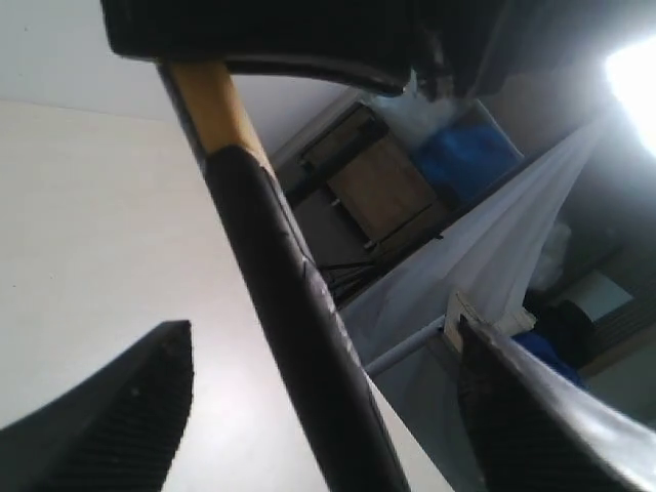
farthest of the surface at (450, 273) and the surface at (170, 219):
The surface at (450, 273)
depth reading for the surface at (451, 127):
347.2 cm
the surface at (500, 451) depth value:
9.7 cm
the surface at (98, 460) camera range:
7.3 cm
the surface at (615, 456) camera depth:
6.7 cm
the surface at (178, 469) distance from viewpoint:
35.4 cm
the surface at (615, 456) to the surface at (500, 451) dist:
3.3 cm
